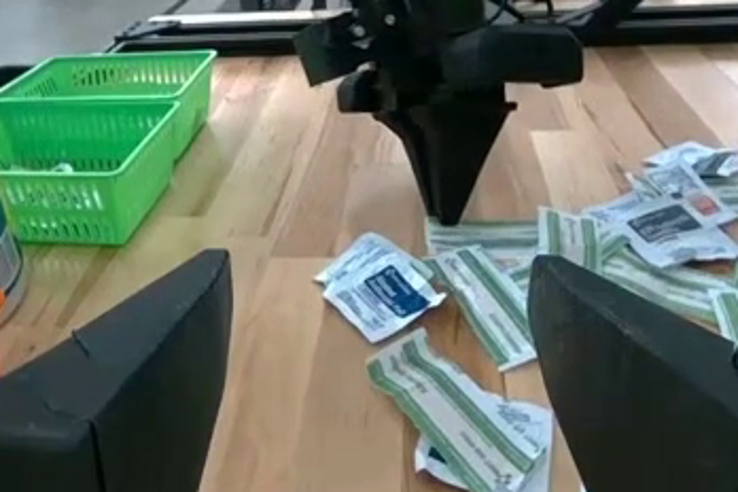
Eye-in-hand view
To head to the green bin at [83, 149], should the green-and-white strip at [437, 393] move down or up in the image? up
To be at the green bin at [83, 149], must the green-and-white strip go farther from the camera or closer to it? farther
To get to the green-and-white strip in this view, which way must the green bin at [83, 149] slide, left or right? right
